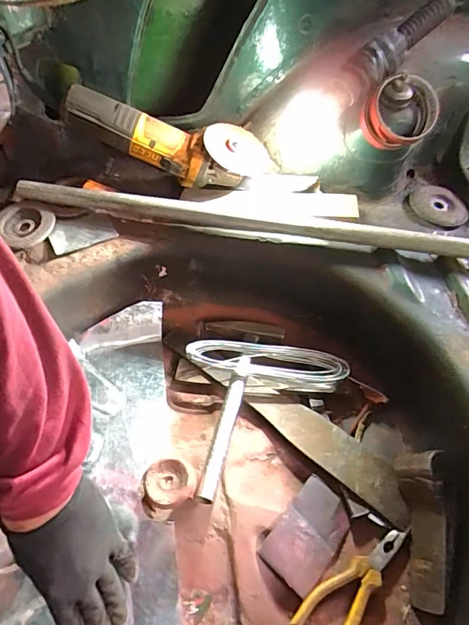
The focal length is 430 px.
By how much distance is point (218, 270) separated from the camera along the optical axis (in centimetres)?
64.7

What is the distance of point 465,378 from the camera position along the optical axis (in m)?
0.479

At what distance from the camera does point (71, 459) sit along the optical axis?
1.187 feet

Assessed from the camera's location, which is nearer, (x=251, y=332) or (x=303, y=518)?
(x=303, y=518)

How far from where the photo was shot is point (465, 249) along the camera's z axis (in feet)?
1.795

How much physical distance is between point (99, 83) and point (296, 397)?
560mm

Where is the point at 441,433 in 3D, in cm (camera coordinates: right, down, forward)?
(24.3, 14.1, 50.4)

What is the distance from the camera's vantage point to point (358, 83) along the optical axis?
1.723 feet

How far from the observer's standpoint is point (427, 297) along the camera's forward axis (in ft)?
1.766

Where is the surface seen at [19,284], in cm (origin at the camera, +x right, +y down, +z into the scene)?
(-15.5, -2.0, 31.0)

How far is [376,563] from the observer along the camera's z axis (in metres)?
0.476

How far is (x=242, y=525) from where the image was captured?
1.618 ft

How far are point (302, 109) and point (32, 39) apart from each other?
39.8 centimetres

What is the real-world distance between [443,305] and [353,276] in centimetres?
11.4

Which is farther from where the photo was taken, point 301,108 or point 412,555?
point 301,108

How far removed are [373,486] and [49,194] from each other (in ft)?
1.935

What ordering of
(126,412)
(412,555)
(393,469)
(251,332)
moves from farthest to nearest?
1. (251,332)
2. (126,412)
3. (393,469)
4. (412,555)

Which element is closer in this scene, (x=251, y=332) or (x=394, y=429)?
(x=394, y=429)

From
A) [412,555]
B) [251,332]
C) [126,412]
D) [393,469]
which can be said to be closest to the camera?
[412,555]

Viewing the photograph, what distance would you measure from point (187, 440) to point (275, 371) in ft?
0.494

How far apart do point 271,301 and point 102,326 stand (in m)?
0.263

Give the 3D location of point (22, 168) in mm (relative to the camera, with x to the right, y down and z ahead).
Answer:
(-371, -253, 752)

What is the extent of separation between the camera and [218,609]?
1.540 feet
